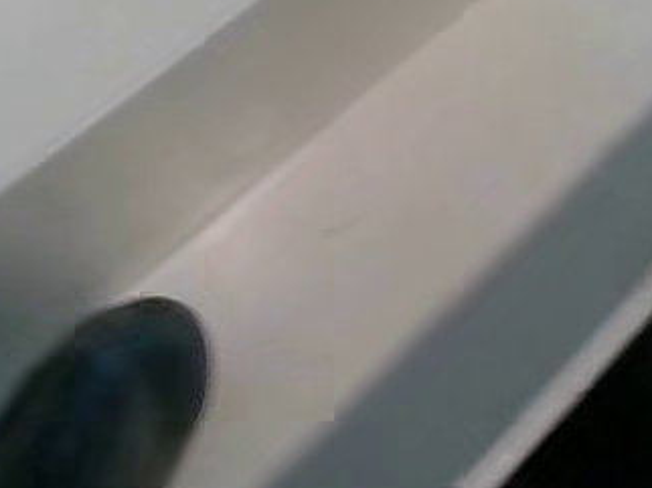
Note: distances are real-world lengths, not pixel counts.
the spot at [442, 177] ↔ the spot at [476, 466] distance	1.8 inches
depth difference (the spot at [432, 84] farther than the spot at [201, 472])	1.2 inches
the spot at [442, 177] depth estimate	4.6 inches
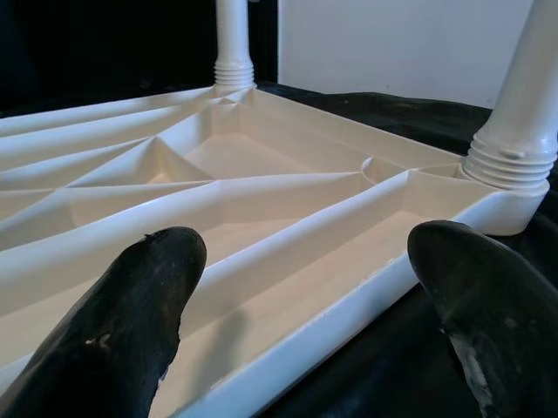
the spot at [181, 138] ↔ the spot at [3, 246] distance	7.3 inches
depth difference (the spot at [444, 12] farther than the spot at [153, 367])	15.3 inches
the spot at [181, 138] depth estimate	13.5 inches
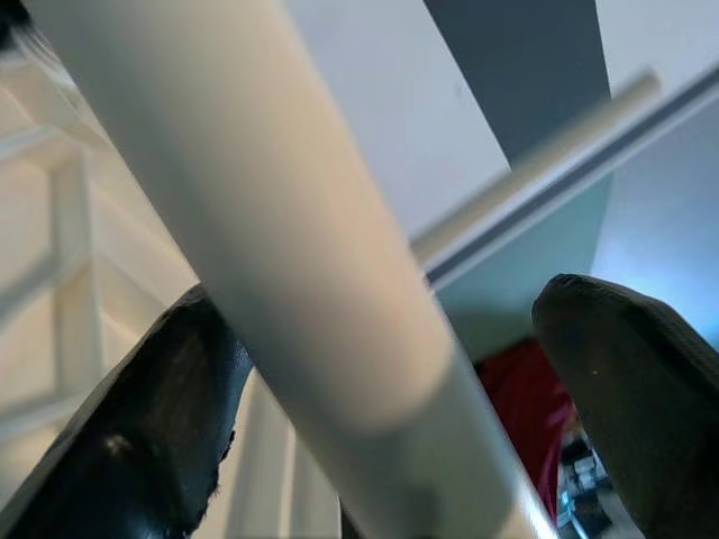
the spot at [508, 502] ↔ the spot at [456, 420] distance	0.8 inches
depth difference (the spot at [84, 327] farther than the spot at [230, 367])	7.5 inches
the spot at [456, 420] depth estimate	2.9 inches
